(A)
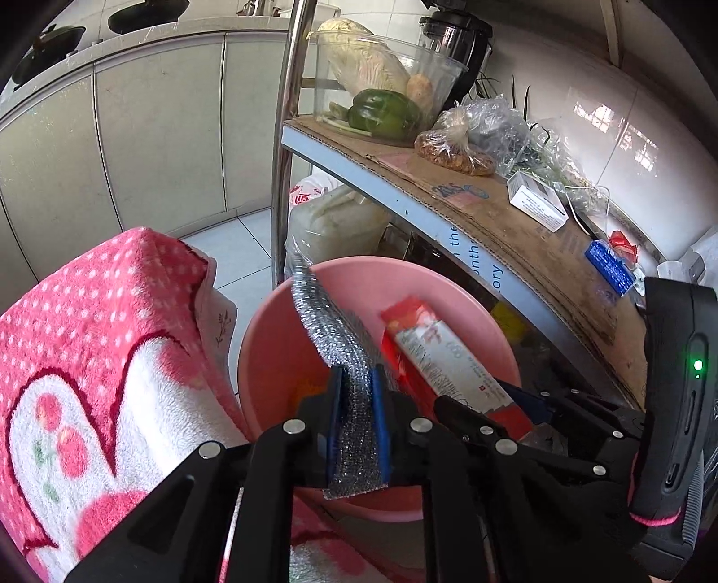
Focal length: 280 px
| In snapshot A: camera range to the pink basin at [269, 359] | 0.21 metres |
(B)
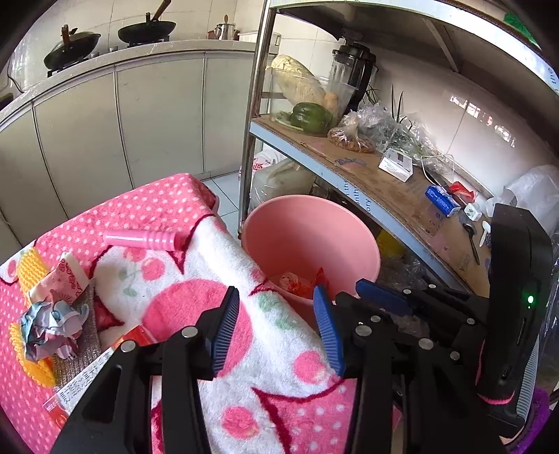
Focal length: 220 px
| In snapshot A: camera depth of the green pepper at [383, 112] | 0.31 metres |
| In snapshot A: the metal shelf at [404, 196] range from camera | 0.28 metres |
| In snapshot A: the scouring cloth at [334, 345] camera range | 0.12 metres |
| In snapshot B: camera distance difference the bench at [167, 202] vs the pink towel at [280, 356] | 0.11 metres |
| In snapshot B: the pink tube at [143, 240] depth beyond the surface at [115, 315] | 0.05 metres |
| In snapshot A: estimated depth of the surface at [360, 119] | 0.32 metres |
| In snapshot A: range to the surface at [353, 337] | 0.12 metres |
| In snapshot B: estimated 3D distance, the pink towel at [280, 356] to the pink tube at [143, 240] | 0.19 metres |
